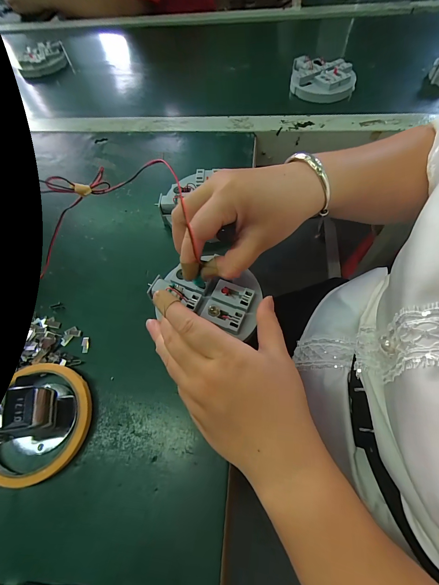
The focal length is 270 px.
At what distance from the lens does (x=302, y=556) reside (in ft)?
0.540

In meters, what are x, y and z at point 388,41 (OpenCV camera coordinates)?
(0.377, -0.560, 0.592)

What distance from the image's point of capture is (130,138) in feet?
1.351

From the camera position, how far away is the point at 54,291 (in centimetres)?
28.9

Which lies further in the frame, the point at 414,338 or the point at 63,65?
the point at 63,65

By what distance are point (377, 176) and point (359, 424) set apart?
241mm

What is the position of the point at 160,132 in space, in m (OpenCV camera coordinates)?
(-0.094, -0.254, 0.423)

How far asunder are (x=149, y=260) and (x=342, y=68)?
46.0cm

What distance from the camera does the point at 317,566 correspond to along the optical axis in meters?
0.162

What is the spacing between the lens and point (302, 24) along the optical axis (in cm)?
63.4

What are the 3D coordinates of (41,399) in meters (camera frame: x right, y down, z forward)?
(-0.135, 0.082, 0.202)

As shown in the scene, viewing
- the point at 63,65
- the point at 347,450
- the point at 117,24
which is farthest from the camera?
the point at 117,24

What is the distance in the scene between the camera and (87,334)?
265 mm

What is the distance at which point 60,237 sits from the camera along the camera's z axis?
326 mm

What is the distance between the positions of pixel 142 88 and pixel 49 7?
308 mm

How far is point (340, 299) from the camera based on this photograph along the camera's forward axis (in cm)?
33.1

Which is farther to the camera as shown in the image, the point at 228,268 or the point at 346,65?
the point at 346,65

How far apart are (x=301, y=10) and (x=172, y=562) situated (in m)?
0.989

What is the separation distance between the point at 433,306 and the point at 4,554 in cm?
34.4

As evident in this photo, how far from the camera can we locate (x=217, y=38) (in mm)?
699

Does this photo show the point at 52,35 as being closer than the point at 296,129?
No

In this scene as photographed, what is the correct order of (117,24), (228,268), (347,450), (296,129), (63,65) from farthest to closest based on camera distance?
(117,24)
(63,65)
(296,129)
(347,450)
(228,268)

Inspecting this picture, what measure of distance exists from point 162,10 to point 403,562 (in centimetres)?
109.5
